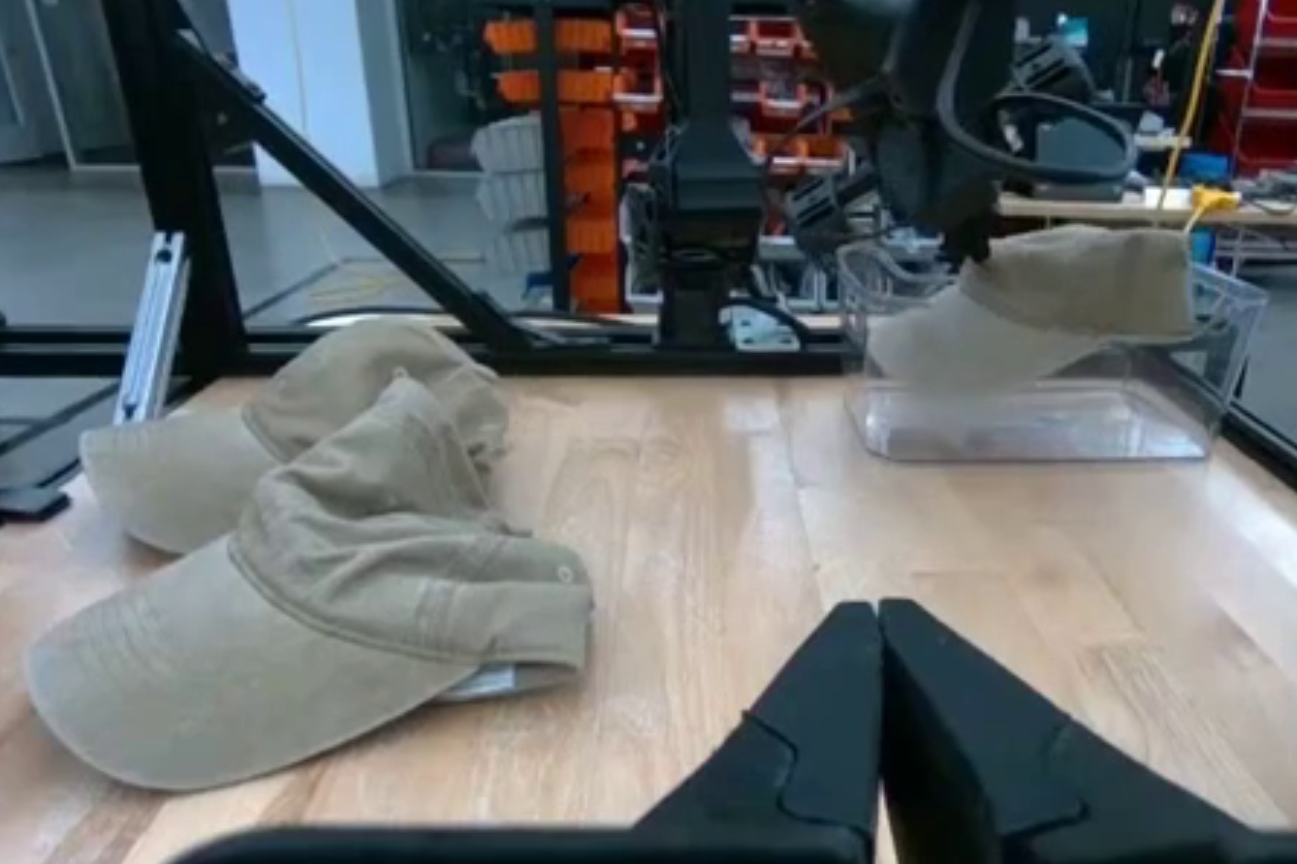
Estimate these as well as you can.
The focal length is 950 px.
* **the beige fabric cap @ (1074, 286) estimated length:** 192 mm.
* **the tan hat @ (175, 469) z-depth:** 457 mm.
* **the beige fabric cap @ (1074, 286) distance from lens:** 552 mm.
* **the beige fabric cap @ (1074, 286) est. width:** 85 mm.
